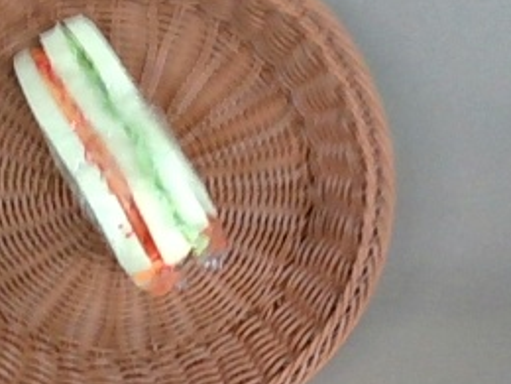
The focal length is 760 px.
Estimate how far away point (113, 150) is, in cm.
35.2
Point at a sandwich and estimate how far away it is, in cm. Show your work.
Pixel: (116, 152)
Opposite edges: (72, 182), (166, 125)
Apparent span = sqrt((166 - 72)^2 + (182 - 125)^2) = 110 px
Physical span: about 5.1 cm
Depth = focal length * physical span / apparent span = 760 * 5.1 / 110 = 35.2 cm
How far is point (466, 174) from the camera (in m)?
0.46
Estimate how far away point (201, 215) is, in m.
0.34
